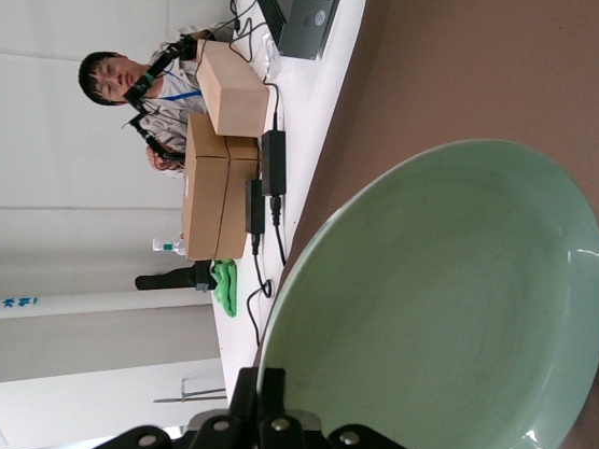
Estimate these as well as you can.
Operator: Calculate the distance from the spot at (50, 241) to the person at (128, 81). Round it. Answer in a sentence.
Robot: The spot at (50, 241) and the person at (128, 81) sit about 4 feet from each other.
Operator: Using depth, how far is the spot at (460, 369) from the spot at (89, 120)? Round it. Answer in a sentence.
Robot: A string stretched from the spot at (460, 369) to the spot at (89, 120) would measure 7 feet.
Operator: Which one is more in the foreground, the person at (128, 81) or the spot at (66, 174)? Answer in a sentence.
Robot: Of the person at (128, 81) and the spot at (66, 174), nearest the camera position is the person at (128, 81).
Operator: Let me know the depth of the spot at (89, 120). Round it. Answer in a sentence.
Robot: The estimated depth of the spot at (89, 120) from the camera is 7 feet.
Operator: Work out how far the spot at (47, 93) is from the camera's viewpoint. Round it. Answer in a sentence.
Robot: The z-distance from the camera to the spot at (47, 93) is 6 feet.
Operator: Looking at this photo, what's the depth of the spot at (25, 309)? Round it. Answer in a sentence.
Robot: From the viewpoint of this photo, the spot at (25, 309) is 8 feet away.
Operator: What distance is the spot at (50, 241) from the camera at? Round it. Answer in a sentence.
Robot: From the lens, the spot at (50, 241) is about 8 feet away.
